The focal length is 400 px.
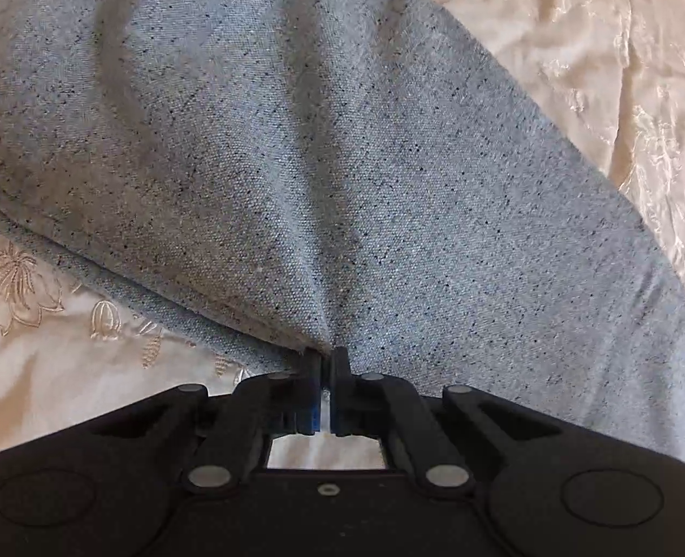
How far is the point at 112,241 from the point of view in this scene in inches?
5.42

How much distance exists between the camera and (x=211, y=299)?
0.14 metres

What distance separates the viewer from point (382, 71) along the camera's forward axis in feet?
0.51

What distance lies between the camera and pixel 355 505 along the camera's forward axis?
54mm

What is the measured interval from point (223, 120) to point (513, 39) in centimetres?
20.4

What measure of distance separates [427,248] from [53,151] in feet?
0.54

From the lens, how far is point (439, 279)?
0.536 feet

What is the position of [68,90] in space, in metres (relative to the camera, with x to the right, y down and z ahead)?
(-0.122, -0.083, 0.134)

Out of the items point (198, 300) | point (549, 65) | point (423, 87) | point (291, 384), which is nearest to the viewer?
point (291, 384)

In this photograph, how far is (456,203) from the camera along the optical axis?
0.542 ft

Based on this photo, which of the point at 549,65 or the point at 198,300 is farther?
the point at 549,65

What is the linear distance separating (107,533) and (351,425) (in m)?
0.07

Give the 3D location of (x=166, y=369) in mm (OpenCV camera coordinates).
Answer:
(-72, 38, 152)

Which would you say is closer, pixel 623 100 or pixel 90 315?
pixel 90 315

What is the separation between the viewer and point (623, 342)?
0.21 meters

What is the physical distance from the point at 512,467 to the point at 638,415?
24.7 cm

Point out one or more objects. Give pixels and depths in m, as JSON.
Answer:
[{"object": "pants", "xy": [273, 138], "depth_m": 0.146}]

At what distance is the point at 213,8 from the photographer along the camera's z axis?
144 mm
